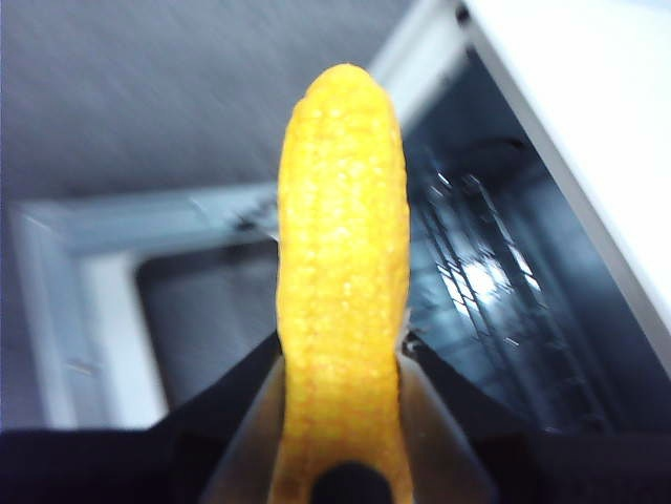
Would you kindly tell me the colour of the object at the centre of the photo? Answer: Bright yellow
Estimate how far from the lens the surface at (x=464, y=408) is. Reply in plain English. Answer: About 3.5 inches.
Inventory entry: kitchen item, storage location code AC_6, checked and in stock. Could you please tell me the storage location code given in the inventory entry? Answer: The storage location code is AC_6.
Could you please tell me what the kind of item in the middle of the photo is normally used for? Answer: It is normally cooked and eaten as food.
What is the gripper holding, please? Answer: An ear of corn
